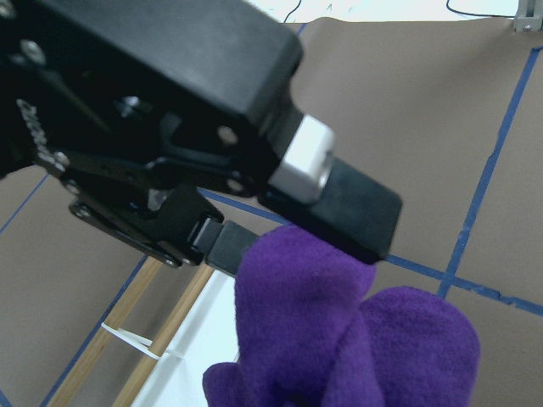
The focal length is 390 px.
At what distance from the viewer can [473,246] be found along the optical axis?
16.38 inches

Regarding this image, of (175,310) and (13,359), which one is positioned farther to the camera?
(13,359)

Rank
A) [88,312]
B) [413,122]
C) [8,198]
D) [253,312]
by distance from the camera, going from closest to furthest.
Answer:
1. [253,312]
2. [413,122]
3. [88,312]
4. [8,198]

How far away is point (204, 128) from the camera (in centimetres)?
9.2

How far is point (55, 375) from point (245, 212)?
352 millimetres

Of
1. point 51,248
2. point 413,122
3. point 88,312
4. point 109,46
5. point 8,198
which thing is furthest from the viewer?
point 8,198

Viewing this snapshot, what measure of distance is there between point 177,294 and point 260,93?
497 millimetres

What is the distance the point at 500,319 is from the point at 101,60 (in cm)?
40.6

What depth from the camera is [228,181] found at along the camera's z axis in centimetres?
10.4

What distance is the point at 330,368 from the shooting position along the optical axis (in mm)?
130

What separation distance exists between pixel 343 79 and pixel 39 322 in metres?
0.62

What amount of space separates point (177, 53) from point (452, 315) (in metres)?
0.12

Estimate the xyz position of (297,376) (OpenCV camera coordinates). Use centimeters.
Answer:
(0.8, 5.8, 13.1)

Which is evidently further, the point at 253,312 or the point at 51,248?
the point at 51,248

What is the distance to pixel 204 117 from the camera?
8.8 centimetres

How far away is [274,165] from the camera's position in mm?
98

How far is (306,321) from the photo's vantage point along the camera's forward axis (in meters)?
0.14

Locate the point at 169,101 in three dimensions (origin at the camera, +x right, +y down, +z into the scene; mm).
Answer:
(-23, -23, 89)

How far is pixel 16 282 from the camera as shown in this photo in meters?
0.70

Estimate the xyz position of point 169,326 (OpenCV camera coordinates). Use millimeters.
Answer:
(-103, 124, 393)

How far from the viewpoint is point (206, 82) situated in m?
0.08

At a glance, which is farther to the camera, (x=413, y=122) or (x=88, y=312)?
(x=88, y=312)

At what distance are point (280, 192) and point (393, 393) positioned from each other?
0.08 m
